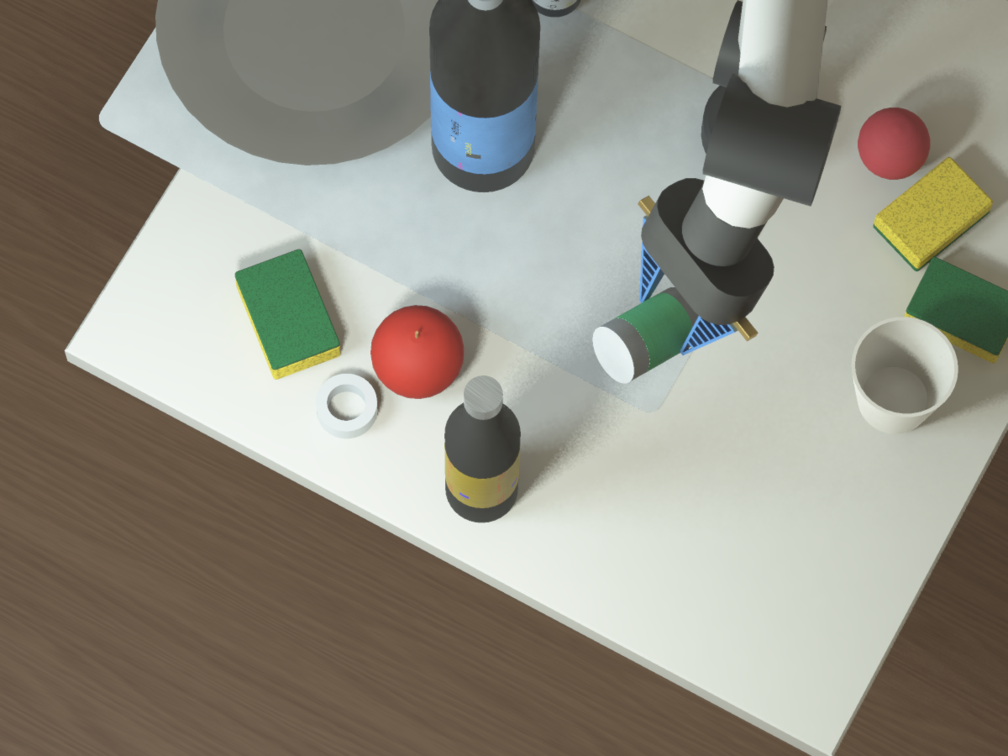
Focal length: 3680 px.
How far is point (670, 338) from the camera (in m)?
2.647
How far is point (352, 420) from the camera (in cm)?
302.6
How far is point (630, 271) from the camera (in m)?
3.093
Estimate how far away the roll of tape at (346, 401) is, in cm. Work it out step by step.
True size ≈ 5.4 cm
Edge pixels: (346, 374), (346, 438)
Size in pixels = 438 - 374 = 64 px
Depth = focal length * true size / size in pixels = 3680 * 5.4 / 64 = 310.5 cm
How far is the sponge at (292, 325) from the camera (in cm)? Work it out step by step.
True size ≈ 9.7 cm
Edge pixels: (266, 260), (309, 367)
Size in pixels = sqrt((309 - 266)^2 + (367 - 260)^2) = 115 px
Depth = focal length * true size / size in pixels = 3680 * 9.7 / 115 = 310.4 cm
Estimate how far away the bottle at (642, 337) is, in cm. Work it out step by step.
True size ≈ 7.7 cm
Edge pixels: (599, 362), (692, 309)
Size in pixels = sqrt((692 - 599)^2 + (362 - 309)^2) = 107 px
Depth = focal length * true size / size in pixels = 3680 * 7.7 / 107 = 264.8 cm
